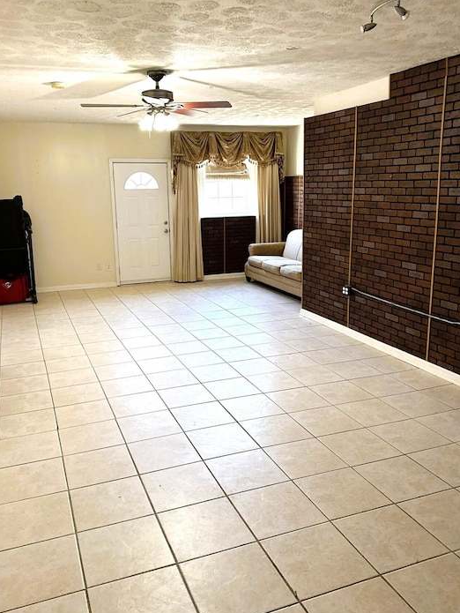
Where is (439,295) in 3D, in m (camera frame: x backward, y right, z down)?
(-3.84, 1.62, -0.09)

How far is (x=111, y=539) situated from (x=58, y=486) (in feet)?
1.75

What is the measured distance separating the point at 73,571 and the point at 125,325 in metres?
3.68

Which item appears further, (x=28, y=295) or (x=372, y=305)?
(x=28, y=295)

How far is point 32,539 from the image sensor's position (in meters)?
2.14

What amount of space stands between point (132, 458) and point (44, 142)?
18.3ft

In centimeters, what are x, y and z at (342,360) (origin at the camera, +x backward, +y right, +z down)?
(-429, 97, 46)

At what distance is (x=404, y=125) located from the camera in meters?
4.02

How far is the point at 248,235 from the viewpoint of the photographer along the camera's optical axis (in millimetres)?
8288

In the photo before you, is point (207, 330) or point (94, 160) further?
point (94, 160)

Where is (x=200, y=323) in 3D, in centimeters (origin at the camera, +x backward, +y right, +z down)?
(-554, -33, 18)

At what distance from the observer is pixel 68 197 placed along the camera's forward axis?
7.15m

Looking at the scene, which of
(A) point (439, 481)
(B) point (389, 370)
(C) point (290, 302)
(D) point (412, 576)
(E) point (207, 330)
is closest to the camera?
(D) point (412, 576)

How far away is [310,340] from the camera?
15.9 ft

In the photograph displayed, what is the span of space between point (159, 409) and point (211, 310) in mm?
2896

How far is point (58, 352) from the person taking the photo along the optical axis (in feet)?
15.0

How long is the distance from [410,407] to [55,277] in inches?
221

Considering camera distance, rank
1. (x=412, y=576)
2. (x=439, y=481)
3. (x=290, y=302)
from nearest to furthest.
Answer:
(x=412, y=576) < (x=439, y=481) < (x=290, y=302)

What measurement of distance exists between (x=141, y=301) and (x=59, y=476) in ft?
13.8

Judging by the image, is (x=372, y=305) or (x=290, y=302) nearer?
(x=372, y=305)

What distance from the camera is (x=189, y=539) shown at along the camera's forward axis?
6.99 ft

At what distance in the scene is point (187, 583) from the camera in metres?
1.90

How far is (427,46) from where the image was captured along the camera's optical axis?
338 cm
